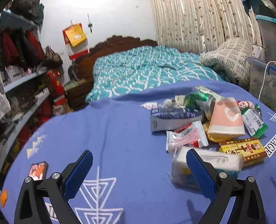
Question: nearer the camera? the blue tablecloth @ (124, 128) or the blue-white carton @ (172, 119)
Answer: the blue-white carton

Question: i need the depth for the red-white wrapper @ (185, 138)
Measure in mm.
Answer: approx. 224 millimeters

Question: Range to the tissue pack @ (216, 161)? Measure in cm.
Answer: approx. 11.5 centimeters

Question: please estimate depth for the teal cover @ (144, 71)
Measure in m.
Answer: approx. 1.033 meters

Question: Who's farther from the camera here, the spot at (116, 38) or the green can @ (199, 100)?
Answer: the spot at (116, 38)

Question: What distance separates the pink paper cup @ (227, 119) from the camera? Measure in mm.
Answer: approx. 191 millimeters

